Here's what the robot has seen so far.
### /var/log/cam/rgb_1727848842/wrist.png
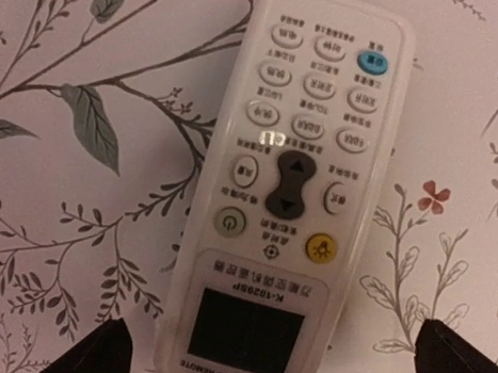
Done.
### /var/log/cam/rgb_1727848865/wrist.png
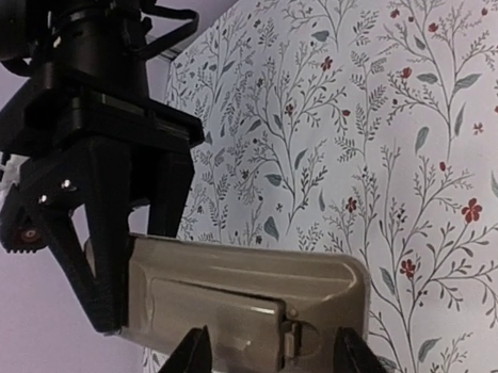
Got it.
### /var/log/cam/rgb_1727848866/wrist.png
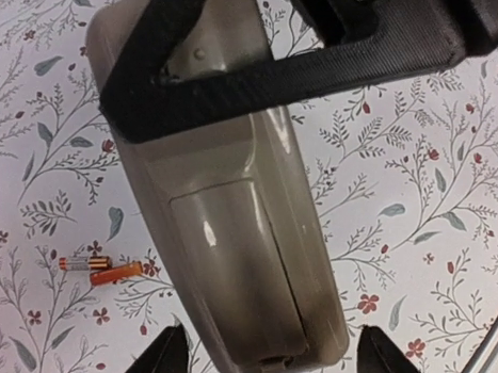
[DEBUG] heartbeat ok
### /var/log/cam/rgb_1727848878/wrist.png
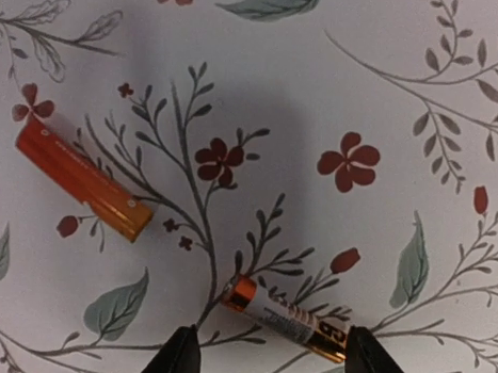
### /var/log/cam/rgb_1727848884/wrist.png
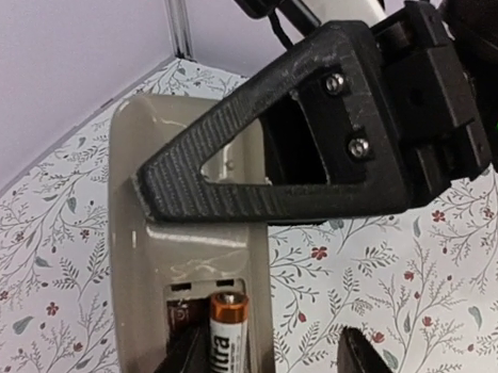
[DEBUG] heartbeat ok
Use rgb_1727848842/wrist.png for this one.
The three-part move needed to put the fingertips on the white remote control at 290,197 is 0.4 centimetres to the right, 3.8 centimetres up and 1.9 centimetres forward.
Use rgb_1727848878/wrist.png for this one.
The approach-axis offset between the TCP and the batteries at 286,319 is 0.6 centimetres.
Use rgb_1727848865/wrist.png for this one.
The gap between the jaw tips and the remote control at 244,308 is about 1.7 centimetres.
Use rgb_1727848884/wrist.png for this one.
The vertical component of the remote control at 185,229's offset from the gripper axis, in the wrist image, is 3.0 centimetres up.
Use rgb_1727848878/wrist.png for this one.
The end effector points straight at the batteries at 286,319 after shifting 0.4 centimetres to the right and 0.6 centimetres up.
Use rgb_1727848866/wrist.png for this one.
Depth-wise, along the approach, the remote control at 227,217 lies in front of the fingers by 1.5 centimetres.
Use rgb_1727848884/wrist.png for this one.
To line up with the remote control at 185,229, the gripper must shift left.
